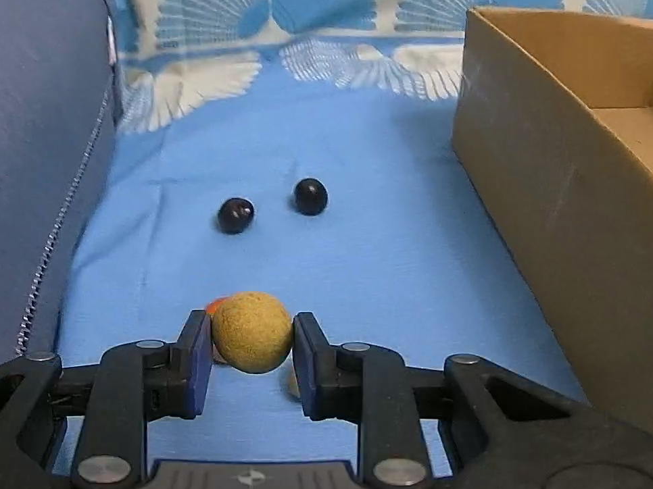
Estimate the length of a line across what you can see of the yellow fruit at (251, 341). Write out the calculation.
Actual size ≈ 2.3 cm
Edge pixels: (251, 292), (251, 372)
Apparent size = 372 - 292 = 80 px
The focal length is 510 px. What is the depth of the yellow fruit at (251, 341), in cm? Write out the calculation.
Distance from the camera = focal length · actual size / apparent size = 510 · 2.3 / 80 = 14.7 cm
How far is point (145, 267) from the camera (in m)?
0.350
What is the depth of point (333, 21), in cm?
59.0
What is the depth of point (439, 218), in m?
0.373
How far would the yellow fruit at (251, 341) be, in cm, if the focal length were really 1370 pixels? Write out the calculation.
Distance from the camera = focal length · actual size / apparent size = 1370 · 2.3 / 80 = 39.4 cm
